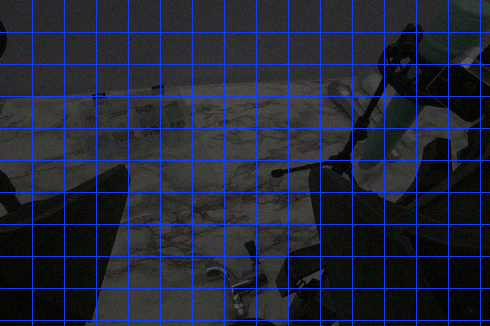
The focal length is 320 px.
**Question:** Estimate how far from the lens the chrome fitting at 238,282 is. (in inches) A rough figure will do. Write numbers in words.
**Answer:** Seventeen inches

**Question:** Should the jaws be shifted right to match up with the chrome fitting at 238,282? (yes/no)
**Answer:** Yes

